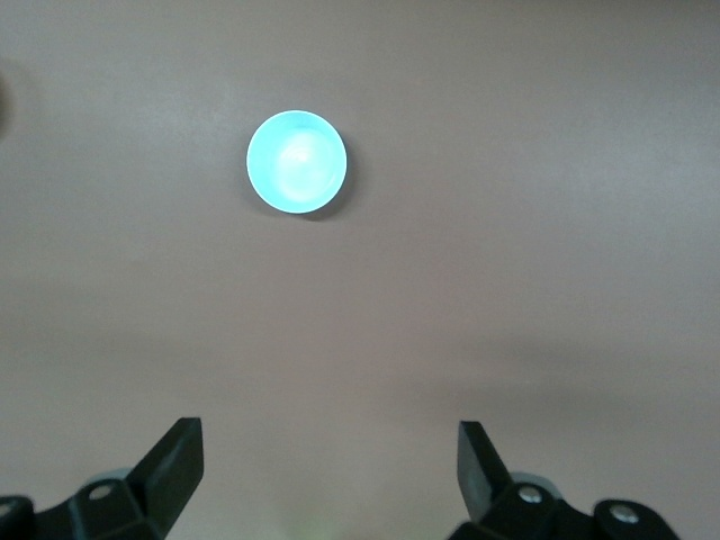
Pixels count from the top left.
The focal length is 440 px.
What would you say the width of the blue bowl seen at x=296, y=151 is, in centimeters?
about 11.9cm
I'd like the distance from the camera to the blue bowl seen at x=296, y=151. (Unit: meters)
about 0.549m
